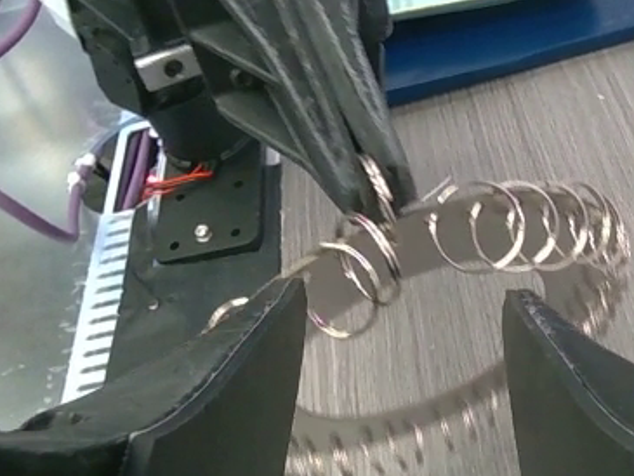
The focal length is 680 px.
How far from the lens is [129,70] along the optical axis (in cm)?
37.6

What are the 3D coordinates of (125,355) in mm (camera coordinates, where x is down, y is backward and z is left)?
(66, -406, 107)

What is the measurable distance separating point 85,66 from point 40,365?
0.935ft

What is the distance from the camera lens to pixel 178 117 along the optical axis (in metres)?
0.43

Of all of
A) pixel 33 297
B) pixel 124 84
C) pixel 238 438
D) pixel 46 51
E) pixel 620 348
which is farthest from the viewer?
pixel 46 51

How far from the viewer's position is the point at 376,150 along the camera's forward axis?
0.15 meters

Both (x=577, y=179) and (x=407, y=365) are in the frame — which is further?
(x=577, y=179)

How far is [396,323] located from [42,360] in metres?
0.21

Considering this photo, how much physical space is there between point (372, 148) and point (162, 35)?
95mm

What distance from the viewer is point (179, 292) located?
0.42 metres

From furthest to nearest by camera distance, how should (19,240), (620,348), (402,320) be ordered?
(19,240) > (402,320) > (620,348)

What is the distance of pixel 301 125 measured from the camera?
169 millimetres

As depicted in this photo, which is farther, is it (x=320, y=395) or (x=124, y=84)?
(x=124, y=84)

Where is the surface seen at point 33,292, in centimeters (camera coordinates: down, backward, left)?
(3.4, -46.0, 17.8)

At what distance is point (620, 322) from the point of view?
0.33 meters

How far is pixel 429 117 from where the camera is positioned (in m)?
0.45

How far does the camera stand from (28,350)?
17.04 inches

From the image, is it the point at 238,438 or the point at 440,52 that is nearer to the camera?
the point at 238,438

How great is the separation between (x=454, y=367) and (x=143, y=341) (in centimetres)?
18.1

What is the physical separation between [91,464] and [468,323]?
1.028 feet

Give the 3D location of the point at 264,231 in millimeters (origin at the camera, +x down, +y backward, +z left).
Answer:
(-4, -433, 31)

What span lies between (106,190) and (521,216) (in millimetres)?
399

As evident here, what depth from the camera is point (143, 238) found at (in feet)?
1.50
